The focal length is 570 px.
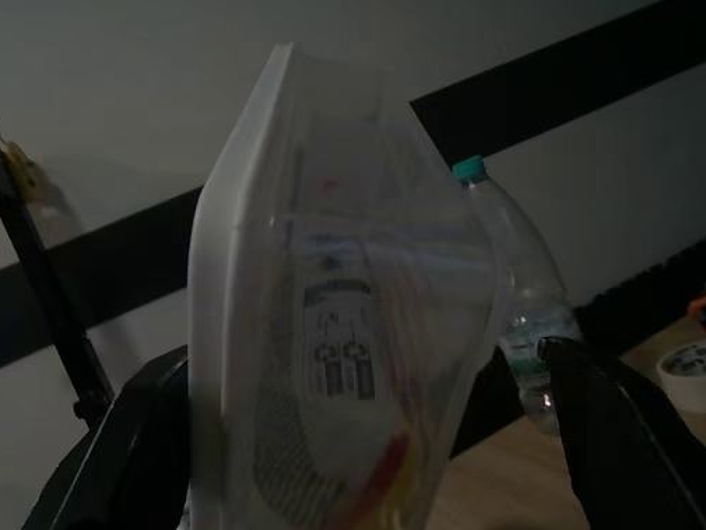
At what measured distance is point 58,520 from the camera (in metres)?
0.061

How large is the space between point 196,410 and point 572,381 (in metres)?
0.064

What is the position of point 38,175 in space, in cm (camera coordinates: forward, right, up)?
(73.5, -41.9, 11.9)

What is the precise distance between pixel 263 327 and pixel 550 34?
0.931 metres

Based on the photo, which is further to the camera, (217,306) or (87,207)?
(87,207)

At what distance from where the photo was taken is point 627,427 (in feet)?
0.265

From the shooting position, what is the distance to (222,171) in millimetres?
88

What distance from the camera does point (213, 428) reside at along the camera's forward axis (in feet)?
0.273

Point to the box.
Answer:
(327, 376)

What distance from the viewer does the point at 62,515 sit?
0.062 m

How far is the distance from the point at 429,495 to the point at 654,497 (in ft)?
0.203

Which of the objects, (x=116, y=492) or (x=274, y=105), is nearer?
(x=116, y=492)

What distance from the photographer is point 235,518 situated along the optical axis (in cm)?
8.9

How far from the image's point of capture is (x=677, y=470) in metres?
0.071

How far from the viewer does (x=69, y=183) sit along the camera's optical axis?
745mm

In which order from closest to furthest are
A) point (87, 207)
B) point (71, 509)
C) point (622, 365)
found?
point (71, 509) → point (622, 365) → point (87, 207)

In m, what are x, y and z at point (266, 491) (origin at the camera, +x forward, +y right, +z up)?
(0.091, -0.014, -0.036)
